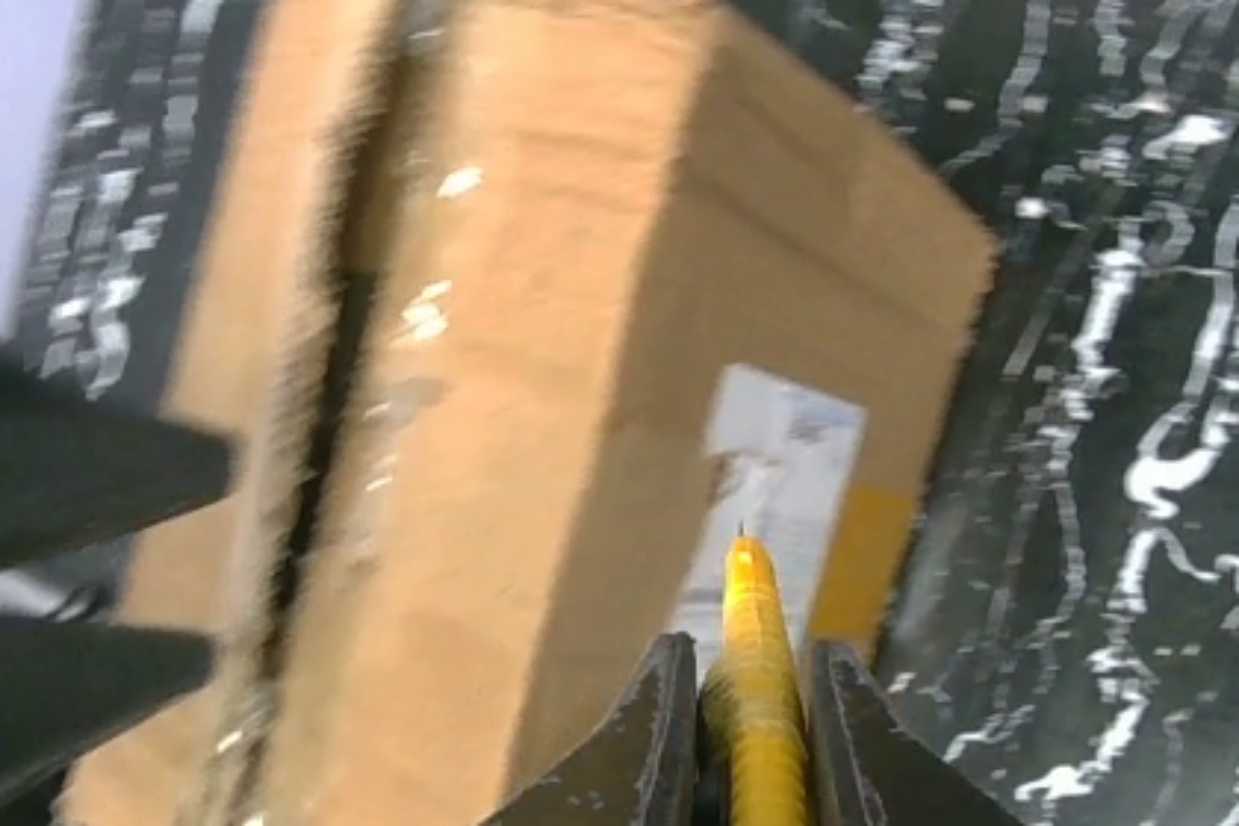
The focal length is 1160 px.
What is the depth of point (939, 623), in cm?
39.1
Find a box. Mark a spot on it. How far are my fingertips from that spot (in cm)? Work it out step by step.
Where the fingertips would meet: at (756, 668), depth: about 14.9 cm
Box: at (576, 296), depth: about 25.0 cm
Ahead = object depth - fingertip depth = 25.0 - 14.9 = 10.1 cm
Right of the fingertips: about -4.0 cm
Down from the fingertips: about -6.7 cm
Straight-line distance = sqrt(ahead^2 + right^2 + down^2) = sqrt(10.1^2 + (-4.0)^2 + (-6.7)^2) = 12.8 cm
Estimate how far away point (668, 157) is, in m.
0.242
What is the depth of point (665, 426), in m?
0.263
